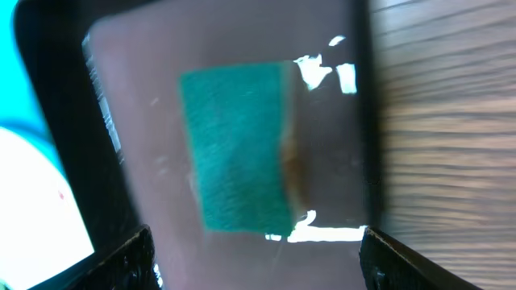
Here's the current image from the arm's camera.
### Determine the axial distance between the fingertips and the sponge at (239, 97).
It's 2.0in.

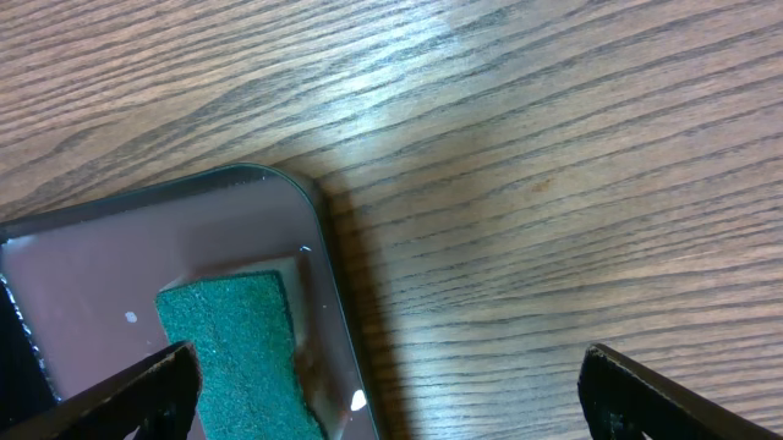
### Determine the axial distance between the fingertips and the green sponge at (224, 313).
It's 2.2in.

